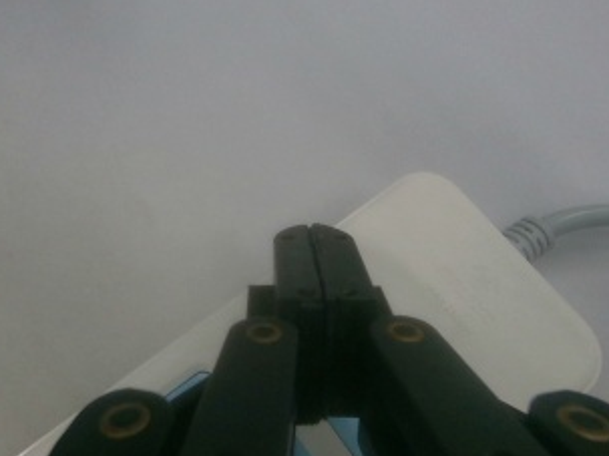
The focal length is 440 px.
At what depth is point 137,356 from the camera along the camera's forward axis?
13.5 cm

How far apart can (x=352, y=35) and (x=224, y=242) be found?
3.96 inches

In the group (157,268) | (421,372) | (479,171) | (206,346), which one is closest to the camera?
(421,372)

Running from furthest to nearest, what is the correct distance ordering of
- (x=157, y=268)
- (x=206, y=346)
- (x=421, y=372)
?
1. (x=157, y=268)
2. (x=206, y=346)
3. (x=421, y=372)

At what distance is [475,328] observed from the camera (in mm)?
115

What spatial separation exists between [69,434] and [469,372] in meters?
0.05

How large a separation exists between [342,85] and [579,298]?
11.2cm

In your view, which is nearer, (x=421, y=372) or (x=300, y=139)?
(x=421, y=372)

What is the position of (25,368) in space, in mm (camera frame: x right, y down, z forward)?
(-89, 45, 131)

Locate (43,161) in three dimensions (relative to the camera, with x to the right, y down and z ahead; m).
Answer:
(-0.096, -0.024, 0.153)

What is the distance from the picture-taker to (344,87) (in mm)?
172

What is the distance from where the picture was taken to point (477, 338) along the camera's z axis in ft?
0.38

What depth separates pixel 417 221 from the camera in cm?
12.4

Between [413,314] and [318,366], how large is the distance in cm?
4.3

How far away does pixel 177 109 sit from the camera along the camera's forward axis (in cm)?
16.4

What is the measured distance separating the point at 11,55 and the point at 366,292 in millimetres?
175

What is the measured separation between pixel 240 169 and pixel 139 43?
0.07 meters

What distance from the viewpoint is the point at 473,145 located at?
16.8 centimetres

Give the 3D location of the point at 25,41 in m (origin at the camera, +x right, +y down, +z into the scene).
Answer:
(-0.113, -0.076, 0.169)

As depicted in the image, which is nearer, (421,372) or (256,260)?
(421,372)

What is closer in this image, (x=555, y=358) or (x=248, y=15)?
(x=555, y=358)

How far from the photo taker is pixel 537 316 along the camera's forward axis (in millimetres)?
118

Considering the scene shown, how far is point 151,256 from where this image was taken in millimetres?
146
